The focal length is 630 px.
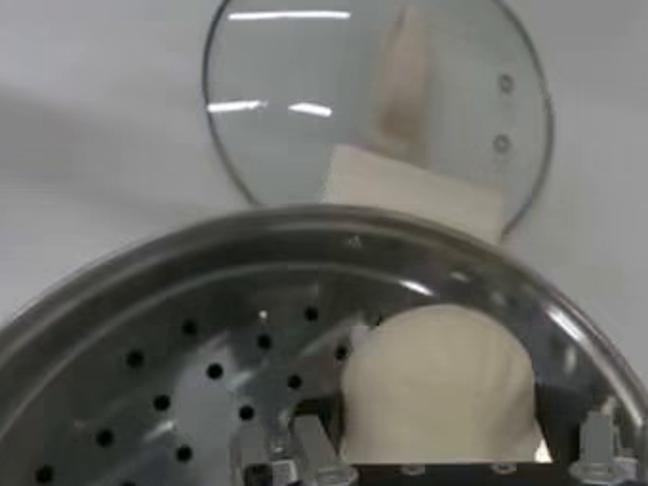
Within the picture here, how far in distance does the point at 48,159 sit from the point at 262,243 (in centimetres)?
26.8

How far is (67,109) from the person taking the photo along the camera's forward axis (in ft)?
1.516

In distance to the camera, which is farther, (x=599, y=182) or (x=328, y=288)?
(x=599, y=182)

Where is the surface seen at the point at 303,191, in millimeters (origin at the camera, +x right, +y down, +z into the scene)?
(-13, -38, 473)

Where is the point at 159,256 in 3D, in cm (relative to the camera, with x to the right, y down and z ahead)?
(-5.4, 0.5, 22.1)

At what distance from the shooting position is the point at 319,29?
51.4 cm

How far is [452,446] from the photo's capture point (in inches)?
8.16

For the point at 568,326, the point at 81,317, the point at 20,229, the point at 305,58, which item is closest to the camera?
the point at 81,317

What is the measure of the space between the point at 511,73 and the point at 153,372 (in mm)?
400

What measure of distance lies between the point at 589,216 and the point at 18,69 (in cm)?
44.4

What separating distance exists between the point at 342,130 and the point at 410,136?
0.175 feet

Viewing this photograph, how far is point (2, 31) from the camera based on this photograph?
1.542 feet

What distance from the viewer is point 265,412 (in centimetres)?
28.0

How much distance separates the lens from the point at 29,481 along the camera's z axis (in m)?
0.259

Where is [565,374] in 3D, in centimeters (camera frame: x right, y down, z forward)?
(10.6, 5.8, 26.4)

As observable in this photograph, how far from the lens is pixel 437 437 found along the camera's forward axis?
20.9 cm

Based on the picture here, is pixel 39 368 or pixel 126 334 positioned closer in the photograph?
pixel 39 368

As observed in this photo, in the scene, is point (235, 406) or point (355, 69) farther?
point (355, 69)

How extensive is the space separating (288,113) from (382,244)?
0.265m

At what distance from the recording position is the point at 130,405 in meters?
0.273

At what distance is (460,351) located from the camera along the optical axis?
0.731 feet

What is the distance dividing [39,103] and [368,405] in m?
0.349

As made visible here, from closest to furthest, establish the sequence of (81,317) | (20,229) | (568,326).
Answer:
(81,317) → (568,326) → (20,229)
